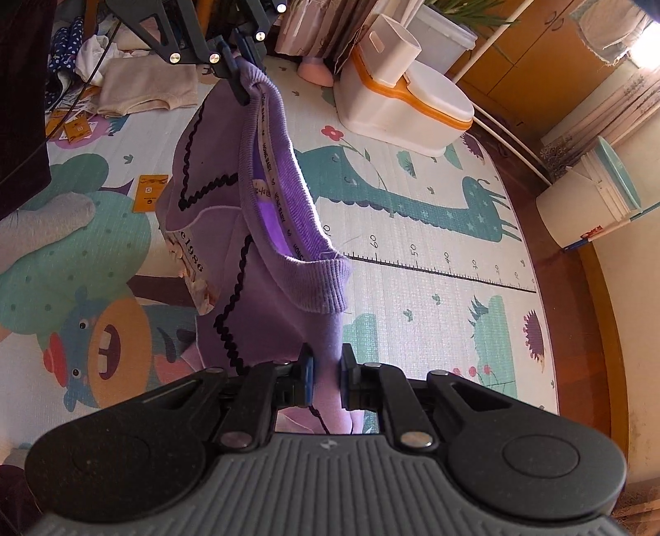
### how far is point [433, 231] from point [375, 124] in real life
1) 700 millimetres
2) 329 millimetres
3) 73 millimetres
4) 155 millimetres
2) 329 millimetres

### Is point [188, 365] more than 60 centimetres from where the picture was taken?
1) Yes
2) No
2) No

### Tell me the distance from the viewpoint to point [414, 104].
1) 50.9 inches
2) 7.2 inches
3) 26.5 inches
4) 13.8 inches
3) 26.5 inches

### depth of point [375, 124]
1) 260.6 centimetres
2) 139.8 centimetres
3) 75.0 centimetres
3) 75.0 centimetres

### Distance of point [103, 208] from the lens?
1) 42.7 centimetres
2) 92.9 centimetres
1) 42.7 centimetres

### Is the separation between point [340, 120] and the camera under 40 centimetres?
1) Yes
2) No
2) No

